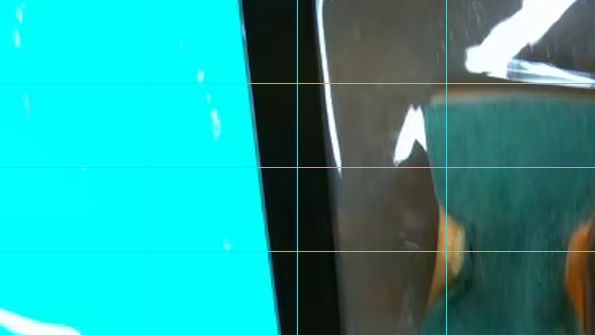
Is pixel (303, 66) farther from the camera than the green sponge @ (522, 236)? yes
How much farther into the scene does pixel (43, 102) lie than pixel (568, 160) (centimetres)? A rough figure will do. about 11 cm
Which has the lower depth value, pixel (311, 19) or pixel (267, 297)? pixel (311, 19)
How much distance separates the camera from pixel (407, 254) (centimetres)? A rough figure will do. about 19 cm
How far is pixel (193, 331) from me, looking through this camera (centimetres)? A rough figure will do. about 24 cm
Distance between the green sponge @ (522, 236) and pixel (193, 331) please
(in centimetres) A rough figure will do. about 16 cm
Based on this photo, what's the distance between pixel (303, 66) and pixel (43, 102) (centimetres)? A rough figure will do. about 13 cm
